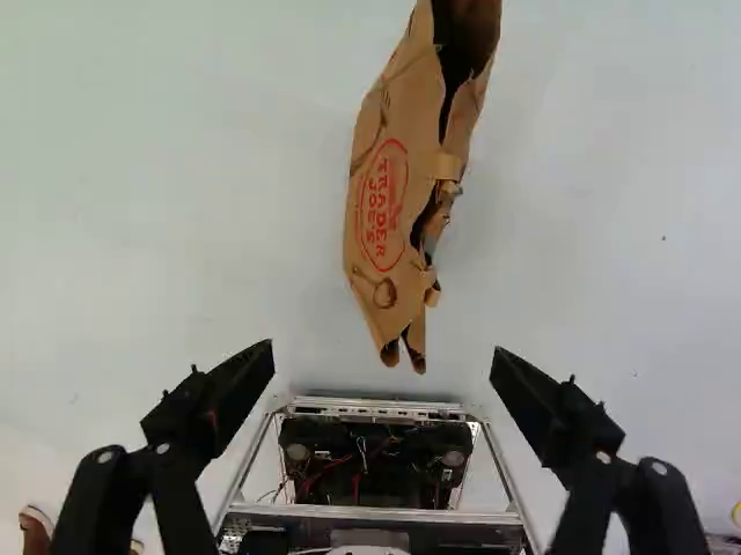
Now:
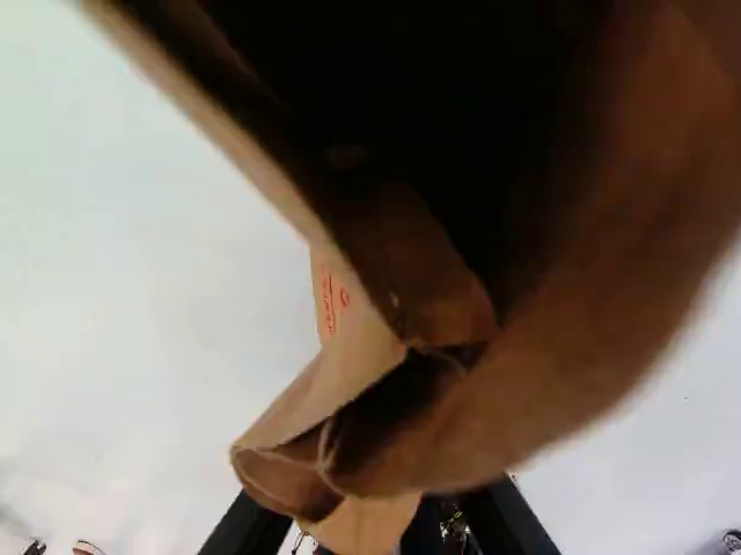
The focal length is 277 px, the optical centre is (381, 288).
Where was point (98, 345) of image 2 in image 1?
[120, 269]
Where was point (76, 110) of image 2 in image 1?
[164, 47]
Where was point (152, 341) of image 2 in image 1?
[175, 270]
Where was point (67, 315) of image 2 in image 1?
[97, 234]
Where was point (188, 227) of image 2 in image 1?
[238, 163]
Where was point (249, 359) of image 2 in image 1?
[264, 297]
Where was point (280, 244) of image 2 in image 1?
[315, 189]
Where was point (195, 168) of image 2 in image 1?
[256, 112]
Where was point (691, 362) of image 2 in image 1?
[640, 339]
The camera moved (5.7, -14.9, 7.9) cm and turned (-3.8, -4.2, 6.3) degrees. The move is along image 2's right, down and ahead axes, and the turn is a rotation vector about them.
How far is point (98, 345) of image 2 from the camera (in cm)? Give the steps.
Match in image 1: (120, 269)
Lens distortion: small
With the camera's turn undone = (120, 269) rotated by (3.8, 4.2, -6.3) degrees = (154, 278)
Shift in y = 278 - 345 = -67 px
Pixels from centre = 278 - 288 = -10 px
Depth = (focal length * move down - pixels from centre * move ahead) / shift = (277 * (-14.9) - (-10) * 7.9) / (-67) = (-4127.3 - (-79)) / (-67) = -4048.3 / (-67) = 60.4 cm
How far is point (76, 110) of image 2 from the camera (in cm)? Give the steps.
Match in image 1: (164, 47)
Lens distortion: too large to triangulate
Estimated depth ~ 38.7 cm
